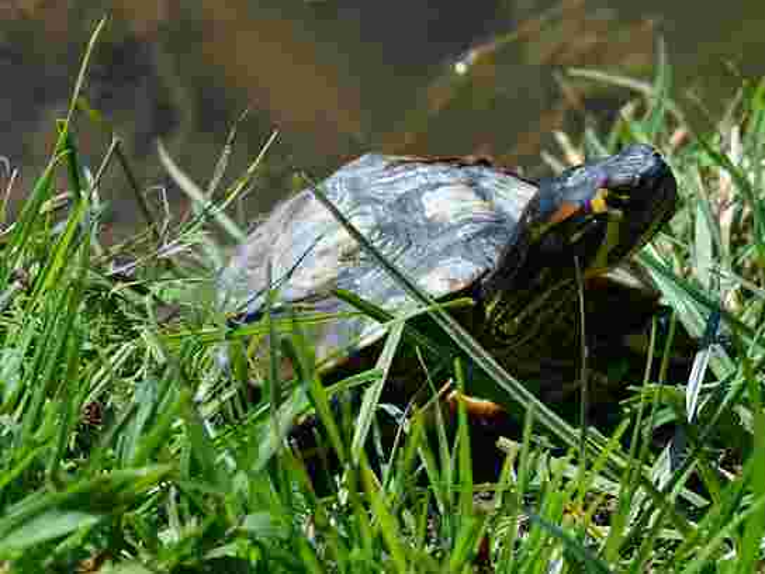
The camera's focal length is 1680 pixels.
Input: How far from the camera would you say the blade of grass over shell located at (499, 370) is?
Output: About 0.860 metres.
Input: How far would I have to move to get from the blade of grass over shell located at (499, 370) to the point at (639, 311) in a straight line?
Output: About 0.242 metres.
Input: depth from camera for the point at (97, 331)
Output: About 0.948 metres.
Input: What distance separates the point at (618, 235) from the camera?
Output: About 1.008 metres.
